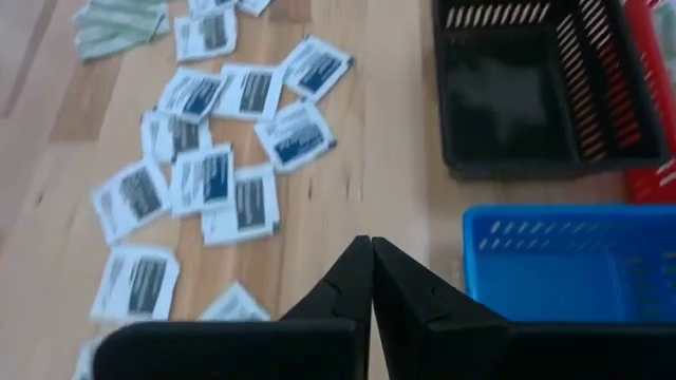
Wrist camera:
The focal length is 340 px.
Between the surface at x=554, y=223 and the surface at x=341, y=96, how far is it? Answer in centimeters. Answer in a sentence.
Answer: The distance from the surface at x=341, y=96 to the surface at x=554, y=223 is 17.0 cm.
How far away from the viewer does the surface at x=625, y=212 sit? Answer in centimeters. Tell me briefly.
Answer: The surface at x=625, y=212 is at a depth of 16.3 cm.
Which is the far one, the surface at x=554, y=223 or the surface at x=101, y=160? Answer in a sentence.
Answer: Ranking the surface at x=554, y=223 and the surface at x=101, y=160 by depth, the farther comes out as the surface at x=101, y=160.
What's the distance to the surface at x=593, y=292 from the camera position? Answer in centimeters. Answer in a sentence.
Answer: The camera's distance to the surface at x=593, y=292 comes out to 20.1 cm.
